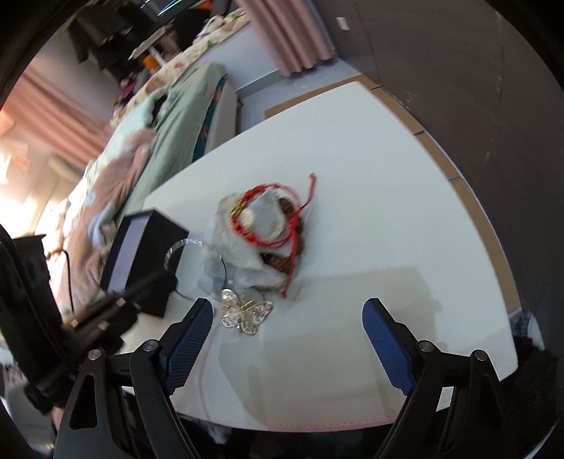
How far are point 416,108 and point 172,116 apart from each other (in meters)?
0.948

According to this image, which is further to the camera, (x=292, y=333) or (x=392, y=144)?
(x=392, y=144)

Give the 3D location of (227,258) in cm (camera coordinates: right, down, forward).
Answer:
(-4.3, 1.1, 15.5)

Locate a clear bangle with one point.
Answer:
(184,243)

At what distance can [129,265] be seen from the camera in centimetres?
25.9

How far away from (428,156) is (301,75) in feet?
5.216

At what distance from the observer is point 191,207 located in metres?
0.272

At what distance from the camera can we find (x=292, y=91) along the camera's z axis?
116.4cm

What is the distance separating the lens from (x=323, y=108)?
0.236 m

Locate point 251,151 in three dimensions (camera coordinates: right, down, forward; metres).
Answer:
(-0.044, -0.118, 0.261)

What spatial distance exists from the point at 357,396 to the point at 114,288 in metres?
0.315

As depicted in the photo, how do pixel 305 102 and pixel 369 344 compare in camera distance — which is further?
pixel 305 102

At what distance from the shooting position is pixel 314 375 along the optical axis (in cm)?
12.5

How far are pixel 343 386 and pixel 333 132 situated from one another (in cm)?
23.1

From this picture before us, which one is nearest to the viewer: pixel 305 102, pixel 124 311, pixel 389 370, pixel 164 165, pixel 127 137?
pixel 389 370

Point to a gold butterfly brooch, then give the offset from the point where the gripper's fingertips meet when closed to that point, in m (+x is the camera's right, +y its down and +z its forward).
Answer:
[247,311], offset (-0.030, 0.014, 0.026)

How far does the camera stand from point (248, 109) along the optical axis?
130.0 cm

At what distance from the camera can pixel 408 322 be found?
11.3 cm

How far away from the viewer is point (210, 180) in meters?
0.277
